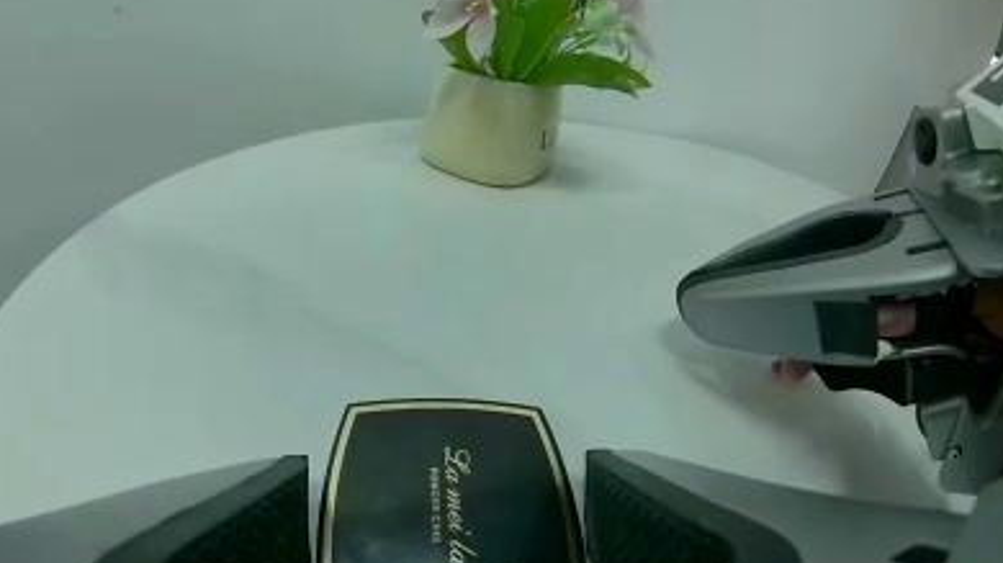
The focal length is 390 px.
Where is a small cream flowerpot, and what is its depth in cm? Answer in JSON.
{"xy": [489, 129], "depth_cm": 26.4}
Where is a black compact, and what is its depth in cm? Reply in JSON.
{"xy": [451, 523], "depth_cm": 9.1}
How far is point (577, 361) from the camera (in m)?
0.159
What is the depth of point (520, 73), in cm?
24.8
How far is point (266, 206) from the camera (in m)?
0.228
